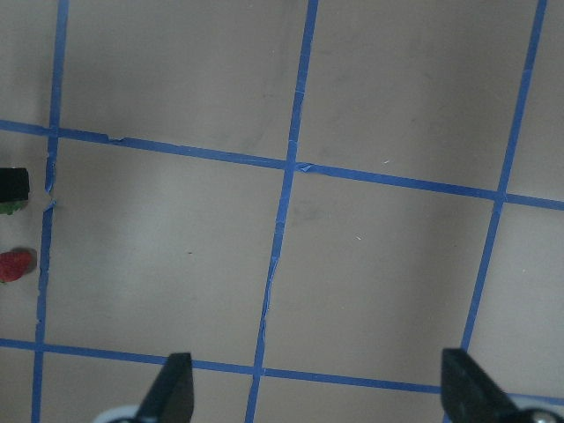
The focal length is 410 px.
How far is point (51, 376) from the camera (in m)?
0.460
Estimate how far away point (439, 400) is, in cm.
49.4
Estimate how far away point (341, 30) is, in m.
0.414
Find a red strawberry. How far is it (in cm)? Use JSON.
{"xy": [14, 263], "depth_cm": 41.5}
